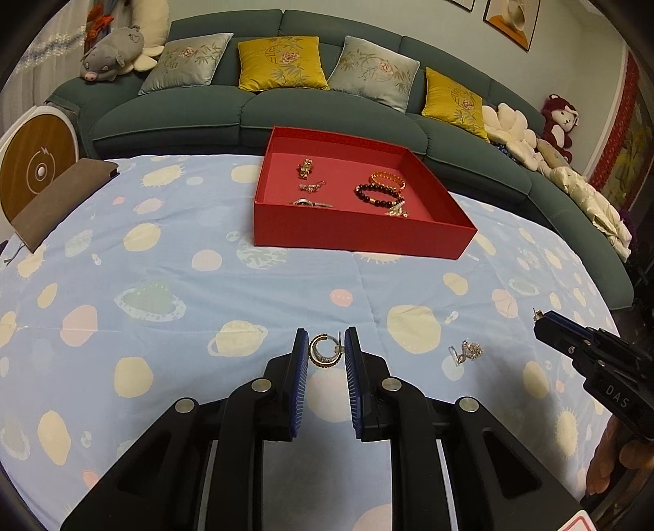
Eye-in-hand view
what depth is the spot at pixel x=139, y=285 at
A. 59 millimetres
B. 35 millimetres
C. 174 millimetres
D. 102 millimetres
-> C. 174 millimetres
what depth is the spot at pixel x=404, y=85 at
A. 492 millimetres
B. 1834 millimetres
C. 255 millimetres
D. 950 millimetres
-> D. 950 millimetres
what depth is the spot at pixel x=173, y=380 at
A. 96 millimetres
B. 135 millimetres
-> B. 135 millimetres
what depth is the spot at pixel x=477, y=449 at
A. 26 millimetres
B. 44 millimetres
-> B. 44 millimetres
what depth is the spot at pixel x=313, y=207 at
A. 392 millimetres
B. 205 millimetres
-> B. 205 millimetres
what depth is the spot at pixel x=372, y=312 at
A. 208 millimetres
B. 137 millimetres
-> A. 208 millimetres
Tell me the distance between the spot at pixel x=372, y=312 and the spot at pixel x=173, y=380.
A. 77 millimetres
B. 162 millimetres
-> B. 162 millimetres
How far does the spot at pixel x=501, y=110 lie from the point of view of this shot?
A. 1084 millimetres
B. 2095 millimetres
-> A. 1084 millimetres
